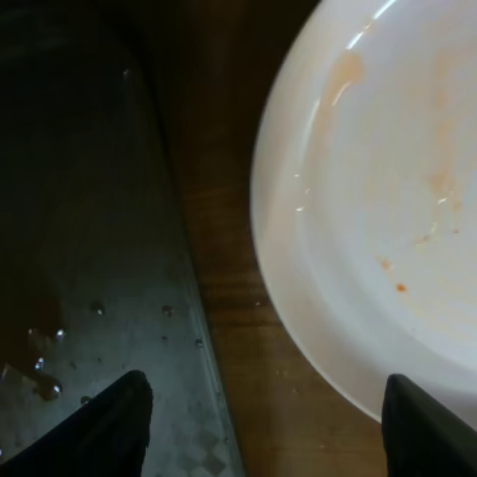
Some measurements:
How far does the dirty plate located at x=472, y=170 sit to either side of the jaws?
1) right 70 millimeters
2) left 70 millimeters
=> 1
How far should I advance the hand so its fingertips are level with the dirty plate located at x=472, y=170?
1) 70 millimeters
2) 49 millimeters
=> 1
